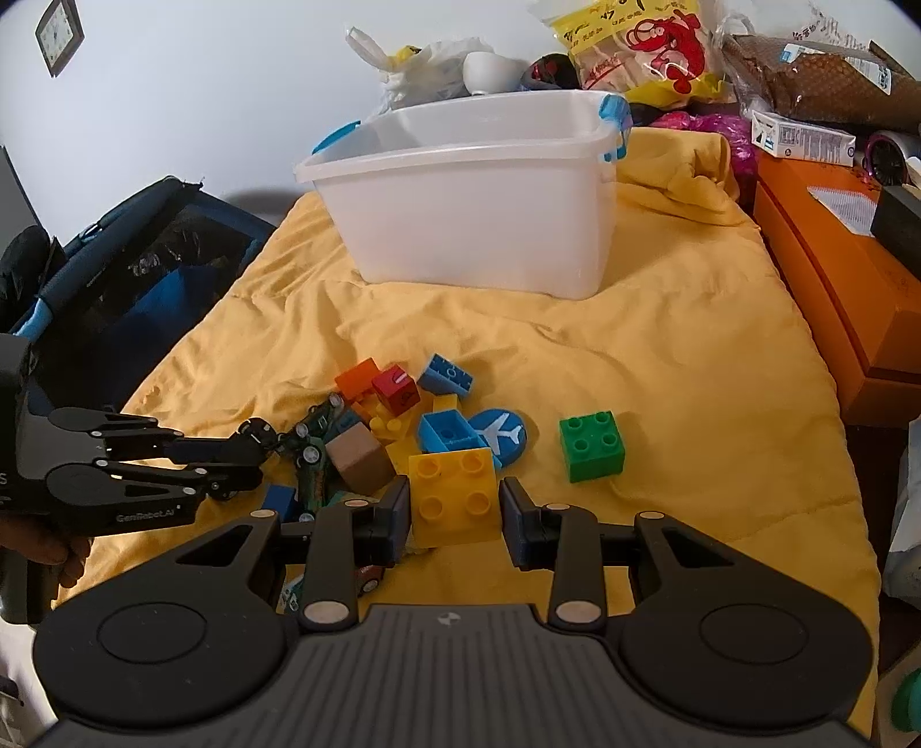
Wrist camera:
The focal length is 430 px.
Of the blue aeroplane disc and the yellow brick near (454, 497), which one is farther from the camera?
the blue aeroplane disc
How much jaw opening does the green brick near (591, 446) require? (in mm)
32 mm
Find the distance between the white tub and the camera. (in mm)
293 mm
How far is the green brick near (591, 446) from me, looking through this camera? (in mm)
222 mm
